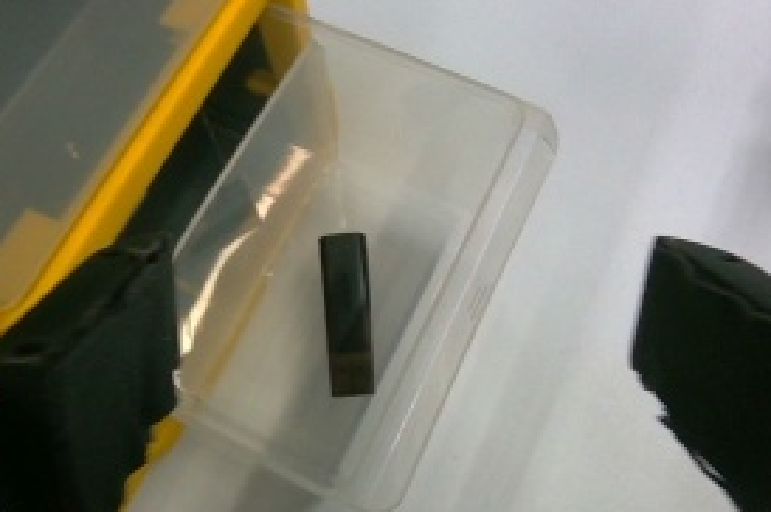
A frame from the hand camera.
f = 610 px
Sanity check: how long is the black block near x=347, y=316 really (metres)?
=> Approximately 0.059 m.
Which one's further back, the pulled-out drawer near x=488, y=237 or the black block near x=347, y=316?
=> The black block.
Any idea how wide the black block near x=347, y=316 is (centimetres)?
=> Approximately 1.6 cm.
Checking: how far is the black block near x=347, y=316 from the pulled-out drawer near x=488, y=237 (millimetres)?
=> Approximately 80 mm.
